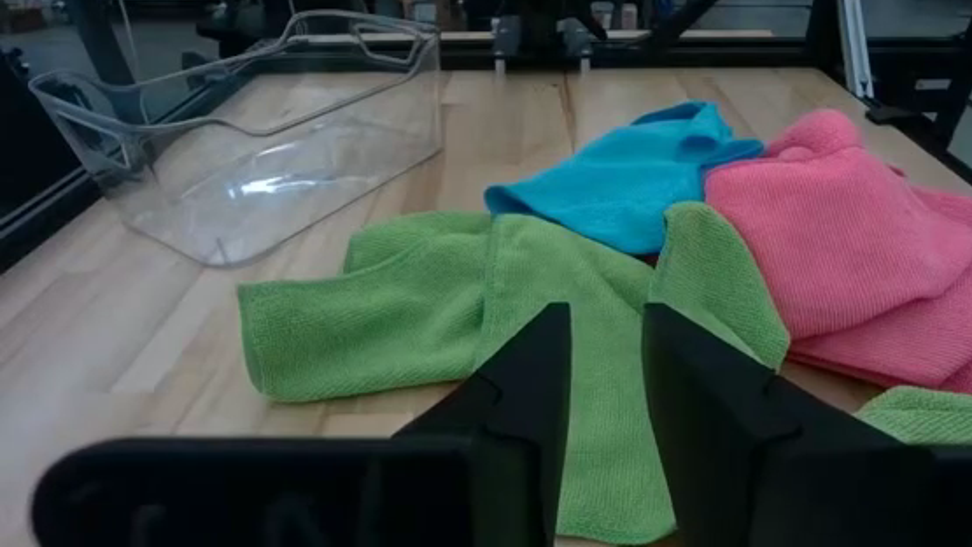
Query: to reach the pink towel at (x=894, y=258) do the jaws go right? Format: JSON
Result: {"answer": true}
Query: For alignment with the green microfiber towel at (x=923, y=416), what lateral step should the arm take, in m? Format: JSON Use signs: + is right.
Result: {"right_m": 0.137}
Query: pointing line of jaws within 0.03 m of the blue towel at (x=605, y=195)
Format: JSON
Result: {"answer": false}
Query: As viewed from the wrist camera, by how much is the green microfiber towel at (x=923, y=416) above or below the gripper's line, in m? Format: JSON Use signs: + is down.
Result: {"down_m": 0.093}
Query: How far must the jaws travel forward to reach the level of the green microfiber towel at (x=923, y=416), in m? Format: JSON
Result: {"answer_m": 0.096}
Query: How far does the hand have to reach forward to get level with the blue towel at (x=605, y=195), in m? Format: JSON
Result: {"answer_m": 0.305}
